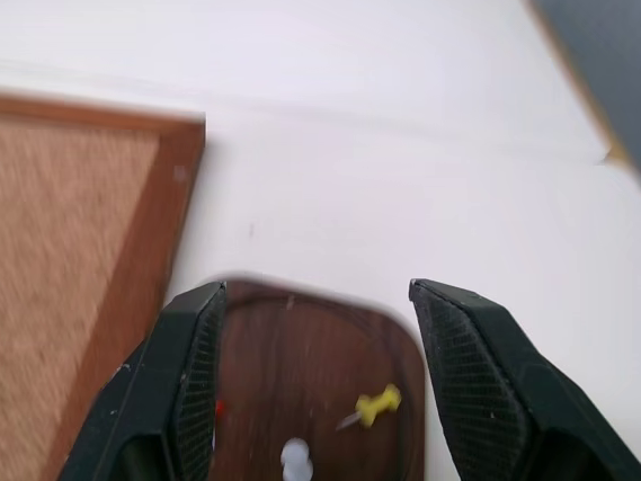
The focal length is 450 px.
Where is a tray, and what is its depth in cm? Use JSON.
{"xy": [303, 368], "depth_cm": 16.1}
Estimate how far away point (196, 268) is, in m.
0.192
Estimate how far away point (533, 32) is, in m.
0.406
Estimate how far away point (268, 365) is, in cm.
16.0
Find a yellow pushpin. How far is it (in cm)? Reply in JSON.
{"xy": [377, 407], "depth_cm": 15.4}
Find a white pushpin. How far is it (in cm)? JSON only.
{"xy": [295, 462], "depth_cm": 14.1}
